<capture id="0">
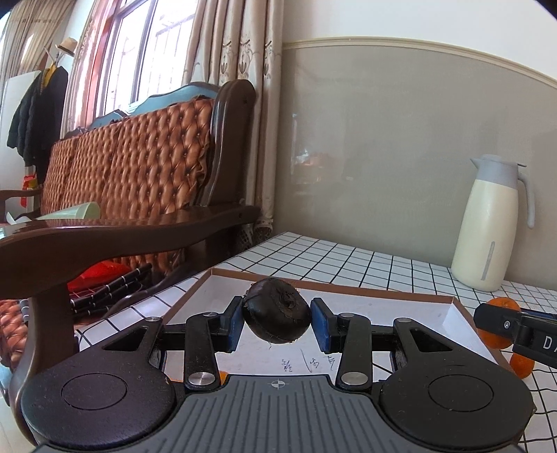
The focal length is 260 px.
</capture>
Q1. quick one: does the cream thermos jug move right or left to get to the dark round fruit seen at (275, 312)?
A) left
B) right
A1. A)

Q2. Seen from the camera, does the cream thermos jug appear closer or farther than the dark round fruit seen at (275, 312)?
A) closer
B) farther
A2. B)

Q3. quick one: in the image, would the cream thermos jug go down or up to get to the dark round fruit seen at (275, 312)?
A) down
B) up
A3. A)

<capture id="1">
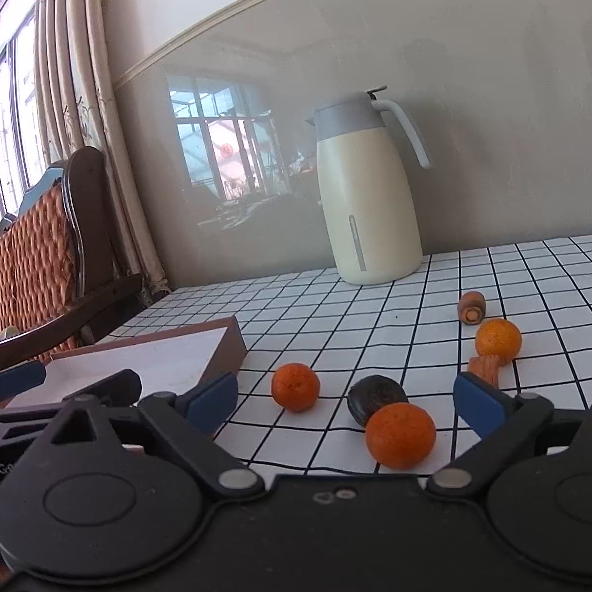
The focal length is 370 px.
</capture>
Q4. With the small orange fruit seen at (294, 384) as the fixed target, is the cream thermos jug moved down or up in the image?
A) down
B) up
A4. A)

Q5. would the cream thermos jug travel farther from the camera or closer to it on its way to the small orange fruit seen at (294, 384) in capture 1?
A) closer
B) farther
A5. A)

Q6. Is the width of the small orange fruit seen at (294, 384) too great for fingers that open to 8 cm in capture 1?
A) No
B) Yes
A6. A)

